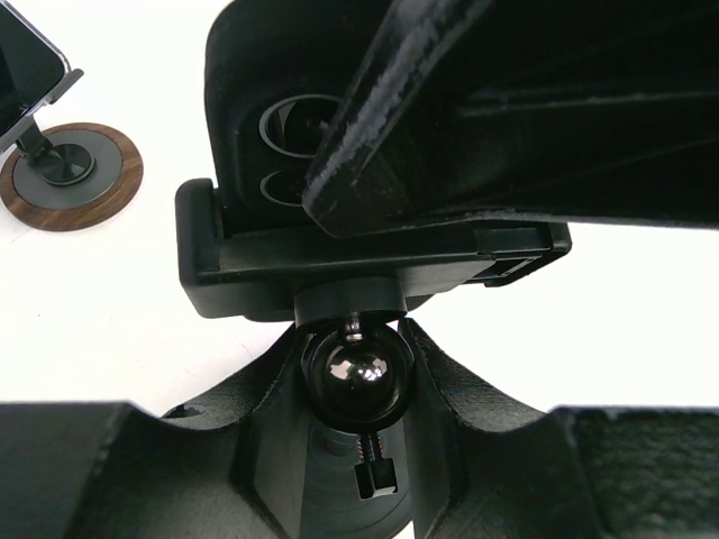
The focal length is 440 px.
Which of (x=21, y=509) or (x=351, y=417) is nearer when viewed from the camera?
(x=21, y=509)

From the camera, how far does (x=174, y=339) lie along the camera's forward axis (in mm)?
275

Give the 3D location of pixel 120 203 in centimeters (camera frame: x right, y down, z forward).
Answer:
(-17.2, -5.2, 31.1)

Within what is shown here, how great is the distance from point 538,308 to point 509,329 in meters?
0.029

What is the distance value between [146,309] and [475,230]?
0.807 feet

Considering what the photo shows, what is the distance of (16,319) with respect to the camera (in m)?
0.271

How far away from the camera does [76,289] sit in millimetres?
283

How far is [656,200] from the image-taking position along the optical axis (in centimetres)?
5.7

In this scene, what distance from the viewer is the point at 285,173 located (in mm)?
78

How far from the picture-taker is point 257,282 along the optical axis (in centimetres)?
9.2

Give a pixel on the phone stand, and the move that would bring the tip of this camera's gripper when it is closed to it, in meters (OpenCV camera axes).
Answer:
(337, 267), offset (-0.004, -0.019, -0.056)

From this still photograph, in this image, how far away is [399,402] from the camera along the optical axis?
0.079 metres

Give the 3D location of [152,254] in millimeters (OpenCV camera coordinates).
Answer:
(-143, -15, 299)

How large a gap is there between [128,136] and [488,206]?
0.356 metres

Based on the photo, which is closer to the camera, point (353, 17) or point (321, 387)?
point (353, 17)

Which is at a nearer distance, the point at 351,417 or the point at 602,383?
the point at 351,417

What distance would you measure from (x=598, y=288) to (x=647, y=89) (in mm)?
313

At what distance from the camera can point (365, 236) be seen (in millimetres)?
95
